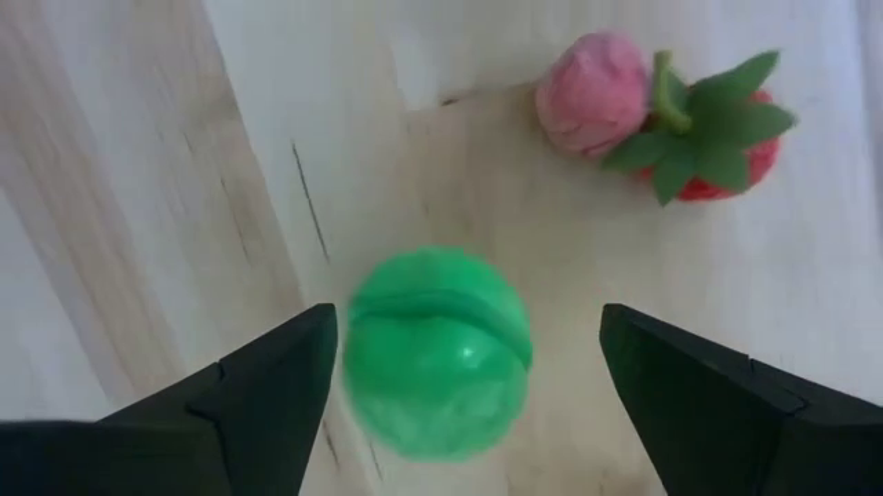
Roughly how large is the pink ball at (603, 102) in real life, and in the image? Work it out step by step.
Physical size ≈ 2.6 cm
Edges: (560, 59), (633, 132)
Apparent size = √((633 − 560)² + (132 − 59)²) = 103 px
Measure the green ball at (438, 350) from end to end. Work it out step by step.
Physical size ≈ 5.2 cm
Edges: (438, 248), (438, 459)
Apparent size = 459 − 248 = 211 px
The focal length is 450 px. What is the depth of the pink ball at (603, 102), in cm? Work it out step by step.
Distance = focal length × physical size ÷ apparent size = 450 × 2.6 ÷ 103 = 11.4 cm
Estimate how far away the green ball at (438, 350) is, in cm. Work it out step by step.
Distance = focal length × physical size ÷ apparent size = 450 × 5.2 ÷ 211 = 11.1 cm
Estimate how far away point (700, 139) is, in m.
0.11
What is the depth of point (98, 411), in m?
0.15
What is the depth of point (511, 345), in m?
0.11
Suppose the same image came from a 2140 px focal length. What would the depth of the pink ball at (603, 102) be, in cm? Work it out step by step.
Distance = focal length × physical size ÷ apparent size = 2140 × 2.6 ÷ 103 = 54.0 cm
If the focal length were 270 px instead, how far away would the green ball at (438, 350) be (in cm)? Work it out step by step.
Distance = focal length × physical size ÷ apparent size = 270 × 5.2 ÷ 211 = 6.7 cm
